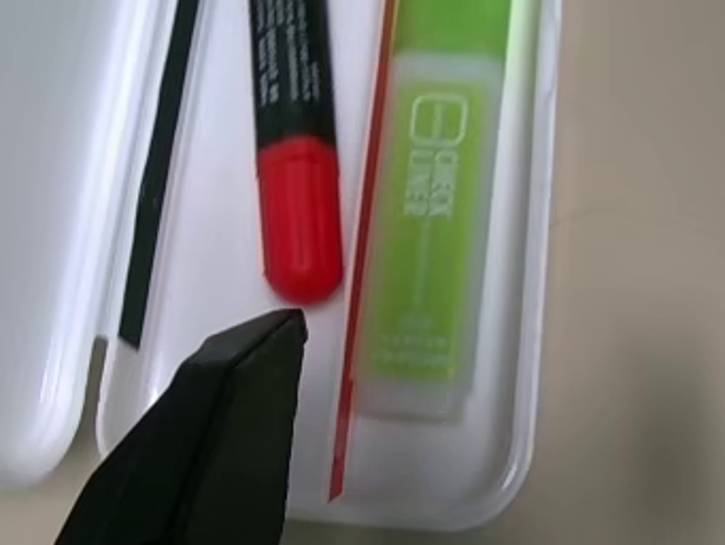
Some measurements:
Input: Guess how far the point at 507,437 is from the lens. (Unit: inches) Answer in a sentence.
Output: From the viewpoint of this photo, the point at 507,437 is 7 inches away.
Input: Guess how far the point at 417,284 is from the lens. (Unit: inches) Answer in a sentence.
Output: From the viewpoint of this photo, the point at 417,284 is 7 inches away.
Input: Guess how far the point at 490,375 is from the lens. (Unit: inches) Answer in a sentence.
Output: From the viewpoint of this photo, the point at 490,375 is 7 inches away.
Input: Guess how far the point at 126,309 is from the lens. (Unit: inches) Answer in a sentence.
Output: From the viewpoint of this photo, the point at 126,309 is 7 inches away.
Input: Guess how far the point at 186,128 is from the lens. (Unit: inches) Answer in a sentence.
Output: From the viewpoint of this photo, the point at 186,128 is 8 inches away.
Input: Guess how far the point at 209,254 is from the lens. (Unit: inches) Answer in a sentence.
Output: From the viewpoint of this photo, the point at 209,254 is 8 inches away.
